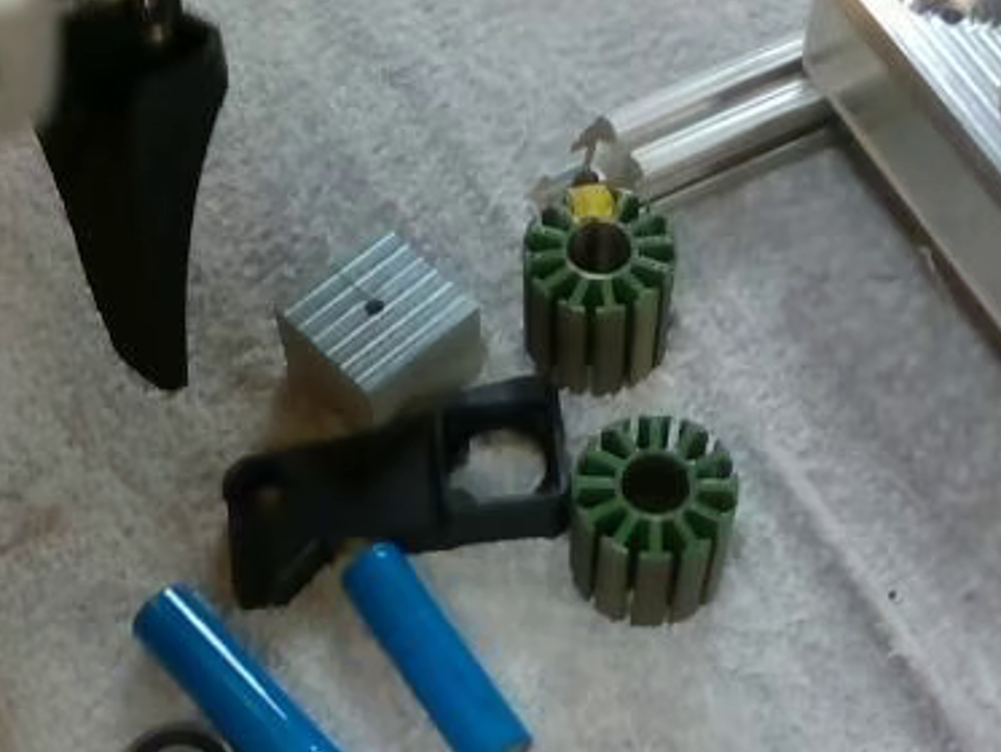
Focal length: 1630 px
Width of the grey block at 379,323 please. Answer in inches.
roughly 1.9 inches
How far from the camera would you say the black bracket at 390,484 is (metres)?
Approximately 0.415 metres.
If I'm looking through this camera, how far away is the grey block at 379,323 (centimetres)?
Approximately 42.2 centimetres.
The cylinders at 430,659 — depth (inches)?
15.6 inches, roughly.
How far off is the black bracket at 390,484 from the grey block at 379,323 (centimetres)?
I'd say 4.3 centimetres.
